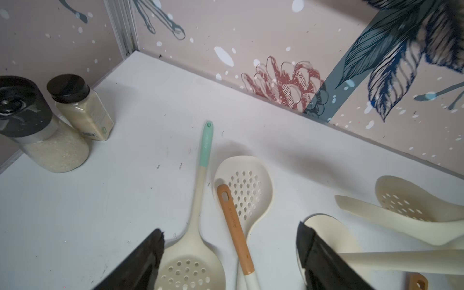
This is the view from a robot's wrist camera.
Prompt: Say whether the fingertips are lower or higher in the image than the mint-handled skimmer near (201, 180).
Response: Lower.

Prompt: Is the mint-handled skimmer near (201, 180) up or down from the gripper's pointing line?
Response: Down.

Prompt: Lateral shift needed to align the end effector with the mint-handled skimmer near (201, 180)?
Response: 2.2 in to the left.

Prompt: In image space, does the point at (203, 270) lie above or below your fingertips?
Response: Below.

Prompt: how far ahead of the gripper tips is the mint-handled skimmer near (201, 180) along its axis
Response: 7.2 in.

